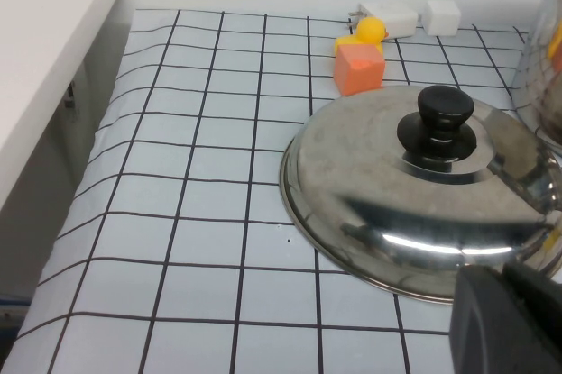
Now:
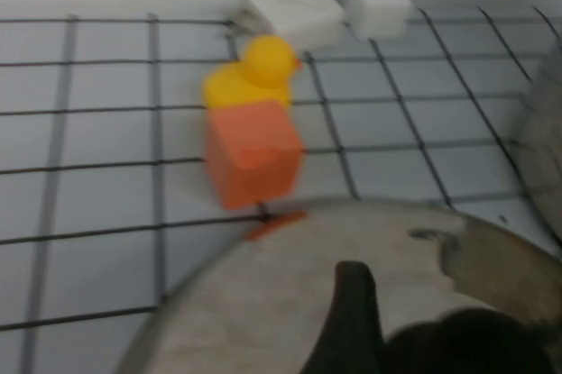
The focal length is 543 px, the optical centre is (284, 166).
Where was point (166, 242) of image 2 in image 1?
[313, 103]
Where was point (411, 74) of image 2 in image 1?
[459, 53]
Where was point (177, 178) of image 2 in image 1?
[319, 82]
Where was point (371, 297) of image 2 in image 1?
on the gripper
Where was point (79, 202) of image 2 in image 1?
[272, 85]
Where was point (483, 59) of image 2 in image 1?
[508, 50]
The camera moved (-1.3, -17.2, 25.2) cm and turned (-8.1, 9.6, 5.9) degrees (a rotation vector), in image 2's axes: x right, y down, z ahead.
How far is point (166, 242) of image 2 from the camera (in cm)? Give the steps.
In image 1: (313, 103)
Lens distortion: small
With the camera's turn undone = (313, 103) rotated by (8.1, -9.6, -5.9) degrees = (210, 25)
Parallax in y = 25 - 242 = -217 px
Pixels from centre = 25 - 166 = -141 px
Depth = (focal length × move down - pixels from centre × move ahead) / parallax = (543 × (-17.2) - (-141) × 25.2) / (-217) = (-9339.6 - (-3553.2)) / (-217) = -5786.4 / (-217) = 26.7 cm
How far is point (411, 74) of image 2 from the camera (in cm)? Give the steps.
In image 1: (459, 53)
Lens distortion: small
With the camera's turn undone = (459, 53) rotated by (8.1, -9.6, -5.9) degrees = (352, -37)
Parallax in y = -37 - 74 = -111 px
Pixels from centre = -37 - 166 = -203 px
Depth = (focal length × move down - pixels from centre × move ahead) / parallax = (543 × (-17.2) - (-203) × 25.2) / (-111) = (-9339.6 - (-5115.6)) / (-111) = -4224 / (-111) = 38.1 cm
